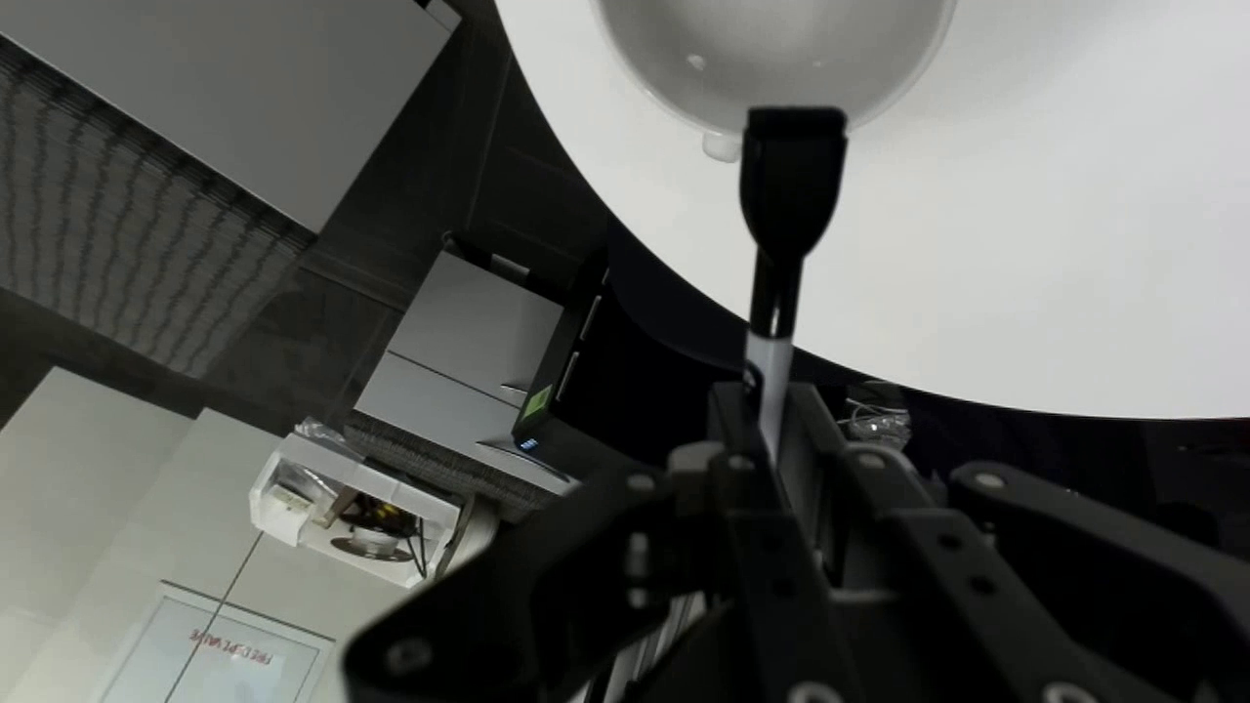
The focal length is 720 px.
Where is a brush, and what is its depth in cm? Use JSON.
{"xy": [777, 283], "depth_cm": 15.5}
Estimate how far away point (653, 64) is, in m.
0.273
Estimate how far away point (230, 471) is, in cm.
387.9
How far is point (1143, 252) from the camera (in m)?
0.374
